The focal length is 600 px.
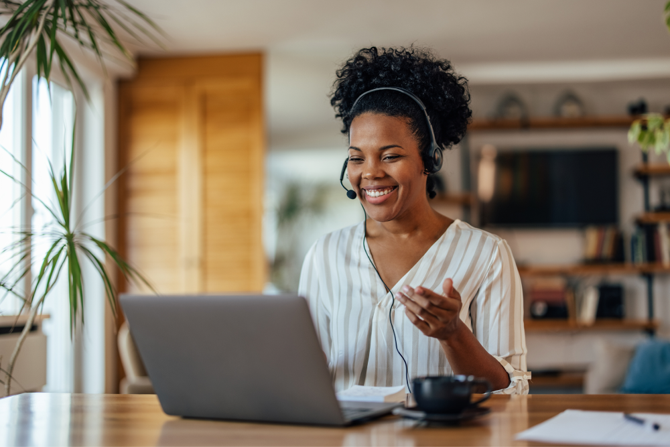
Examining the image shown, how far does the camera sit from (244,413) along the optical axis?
2.92 feet

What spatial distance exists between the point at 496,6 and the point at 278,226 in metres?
4.26

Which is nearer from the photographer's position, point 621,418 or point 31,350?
point 621,418

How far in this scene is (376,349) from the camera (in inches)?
52.8

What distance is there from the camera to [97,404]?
1.06 m

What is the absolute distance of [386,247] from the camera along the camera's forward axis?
58.1 inches

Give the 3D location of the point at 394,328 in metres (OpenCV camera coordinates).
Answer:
(0.13, 0.23, 1.35)

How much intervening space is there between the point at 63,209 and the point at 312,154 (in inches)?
231

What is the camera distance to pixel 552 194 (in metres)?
5.10

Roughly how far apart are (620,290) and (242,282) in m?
3.01

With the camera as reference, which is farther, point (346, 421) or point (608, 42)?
point (608, 42)

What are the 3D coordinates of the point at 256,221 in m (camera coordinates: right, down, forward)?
(-0.57, -0.01, 4.39)

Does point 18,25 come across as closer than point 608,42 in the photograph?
Yes

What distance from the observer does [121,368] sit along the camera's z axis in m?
4.46

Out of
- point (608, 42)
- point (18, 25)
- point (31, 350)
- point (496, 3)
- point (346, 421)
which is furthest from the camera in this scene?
point (608, 42)

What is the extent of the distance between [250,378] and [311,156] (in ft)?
23.0

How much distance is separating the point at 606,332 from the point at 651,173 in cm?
138

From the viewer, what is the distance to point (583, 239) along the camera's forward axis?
5164mm

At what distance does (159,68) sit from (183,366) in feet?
13.4

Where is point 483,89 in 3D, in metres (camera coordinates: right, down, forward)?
(1.27, -1.15, 5.18)

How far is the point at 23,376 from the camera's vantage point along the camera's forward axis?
7.60ft

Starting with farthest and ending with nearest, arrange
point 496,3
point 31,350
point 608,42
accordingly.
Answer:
point 608,42 → point 496,3 → point 31,350

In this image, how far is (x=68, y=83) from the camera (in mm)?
1971
